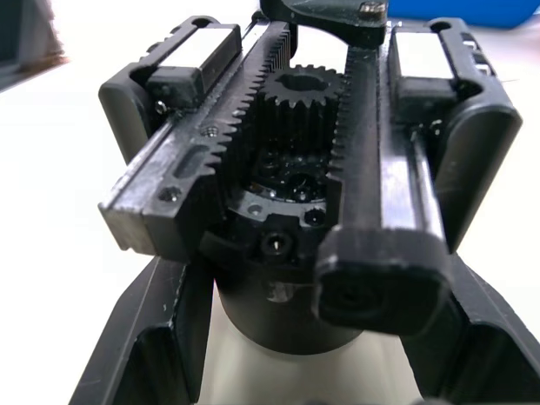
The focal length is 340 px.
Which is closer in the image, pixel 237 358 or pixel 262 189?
pixel 262 189

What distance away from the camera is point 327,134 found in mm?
67

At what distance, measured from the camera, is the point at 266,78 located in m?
0.067

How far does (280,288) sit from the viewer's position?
63 mm

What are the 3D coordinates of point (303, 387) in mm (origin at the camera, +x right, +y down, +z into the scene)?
(8, 45, 84)

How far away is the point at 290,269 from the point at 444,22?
2.13 inches

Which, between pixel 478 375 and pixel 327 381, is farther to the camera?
pixel 327 381

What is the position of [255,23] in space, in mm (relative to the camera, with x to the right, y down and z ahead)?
(-3, -42, 79)

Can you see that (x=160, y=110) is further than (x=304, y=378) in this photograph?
No

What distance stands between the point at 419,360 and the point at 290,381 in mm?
32

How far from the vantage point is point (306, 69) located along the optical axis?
0.071 meters

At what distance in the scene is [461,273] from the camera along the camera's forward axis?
0.226ft

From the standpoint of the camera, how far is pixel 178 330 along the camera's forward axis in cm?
6.0

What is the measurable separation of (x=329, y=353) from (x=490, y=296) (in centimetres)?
4.2

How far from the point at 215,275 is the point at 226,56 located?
1.78 inches

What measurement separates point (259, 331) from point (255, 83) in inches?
2.07

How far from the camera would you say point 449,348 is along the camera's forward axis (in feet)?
0.205

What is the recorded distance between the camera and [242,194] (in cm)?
6.0

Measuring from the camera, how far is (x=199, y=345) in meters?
0.071

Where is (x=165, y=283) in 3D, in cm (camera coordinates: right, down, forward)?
(-2.0, 1.5, 6.5)
